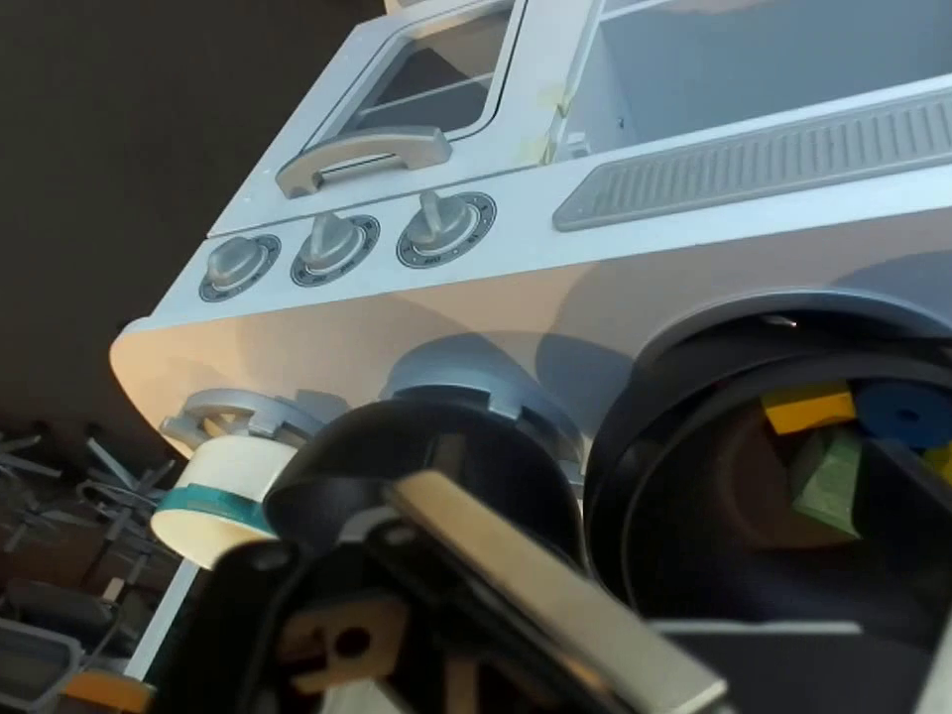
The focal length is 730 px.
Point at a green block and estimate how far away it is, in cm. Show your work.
Location: (826, 464)
Edge pixels: (823, 521), (826, 428)
Apparent span = √((826 − 823)² + (521 − 428)²) = 93 px
Physical span ≈ 3.8 cm
Depth = focal length × physical span ÷ apparent span = 730 × 3.8 ÷ 93 = 29.8 cm
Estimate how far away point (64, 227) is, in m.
2.272
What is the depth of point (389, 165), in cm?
44.8
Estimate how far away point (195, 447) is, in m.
0.483
